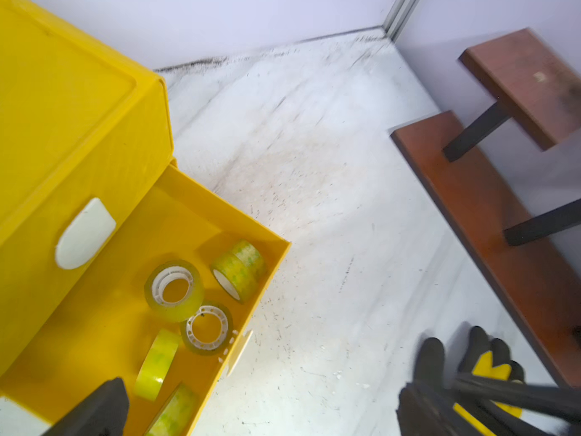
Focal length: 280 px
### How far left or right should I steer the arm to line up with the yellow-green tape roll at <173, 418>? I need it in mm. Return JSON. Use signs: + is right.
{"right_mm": -65}

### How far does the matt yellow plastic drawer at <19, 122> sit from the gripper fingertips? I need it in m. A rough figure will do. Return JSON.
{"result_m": 0.17}

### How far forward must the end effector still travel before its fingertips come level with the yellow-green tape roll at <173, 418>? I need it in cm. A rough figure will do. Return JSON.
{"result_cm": 6}

